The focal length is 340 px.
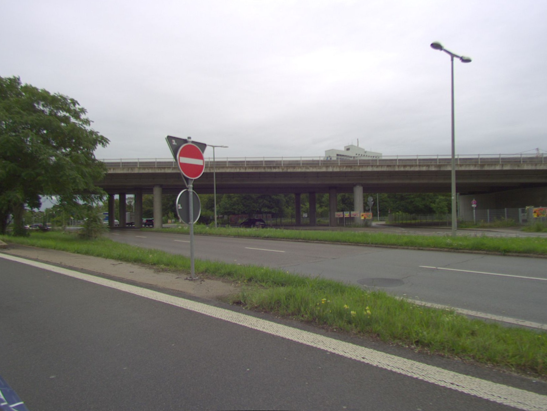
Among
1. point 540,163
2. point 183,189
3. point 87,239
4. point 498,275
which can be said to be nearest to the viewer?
point 498,275

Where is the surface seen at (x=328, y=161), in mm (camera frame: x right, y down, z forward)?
(6830, -5377, 43234)

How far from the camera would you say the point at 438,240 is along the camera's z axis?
46.1 feet

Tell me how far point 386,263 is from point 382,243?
496cm

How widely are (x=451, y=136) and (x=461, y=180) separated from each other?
32807 mm

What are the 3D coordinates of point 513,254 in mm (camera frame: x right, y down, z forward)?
(7836, 1564, 11513)

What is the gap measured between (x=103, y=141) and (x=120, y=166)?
23.4m

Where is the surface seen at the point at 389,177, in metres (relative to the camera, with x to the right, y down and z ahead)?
(14.51, -3.45, 43.29)

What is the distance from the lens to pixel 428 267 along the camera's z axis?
9837mm

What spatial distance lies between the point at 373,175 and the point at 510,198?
80.1ft

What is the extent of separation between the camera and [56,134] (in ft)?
63.0

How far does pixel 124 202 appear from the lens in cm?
6219

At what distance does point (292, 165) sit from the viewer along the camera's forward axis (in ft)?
142

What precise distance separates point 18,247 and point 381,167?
120 feet

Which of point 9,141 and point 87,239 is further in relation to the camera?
point 87,239

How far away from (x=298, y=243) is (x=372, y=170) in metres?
25.7

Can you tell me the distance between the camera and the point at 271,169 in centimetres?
4202

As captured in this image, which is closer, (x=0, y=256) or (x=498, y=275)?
(x=498, y=275)

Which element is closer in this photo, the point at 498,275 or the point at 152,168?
the point at 498,275

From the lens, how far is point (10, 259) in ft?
32.9

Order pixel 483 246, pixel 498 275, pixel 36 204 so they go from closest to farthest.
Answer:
pixel 498 275 → pixel 483 246 → pixel 36 204

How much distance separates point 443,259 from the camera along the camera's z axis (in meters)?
11.2

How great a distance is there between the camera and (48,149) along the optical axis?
59.9ft
